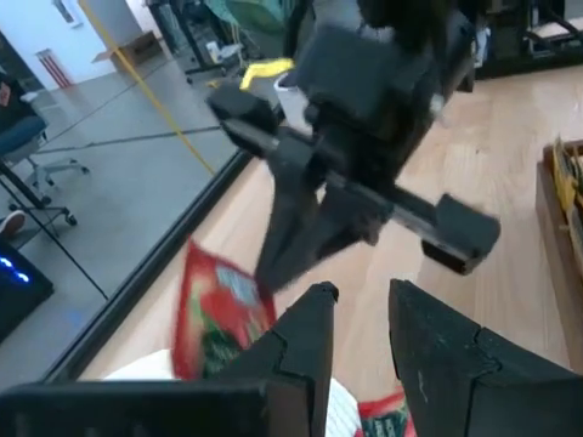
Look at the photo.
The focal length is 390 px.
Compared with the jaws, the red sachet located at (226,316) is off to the left.
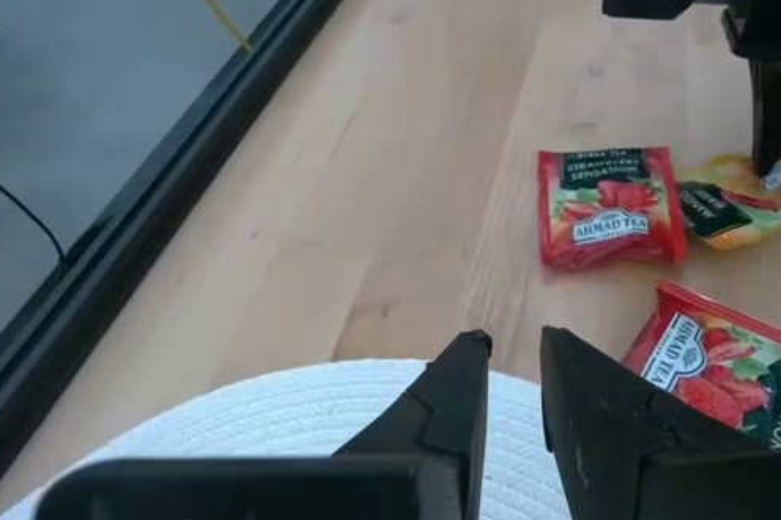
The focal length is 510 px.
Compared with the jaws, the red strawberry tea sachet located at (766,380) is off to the right.
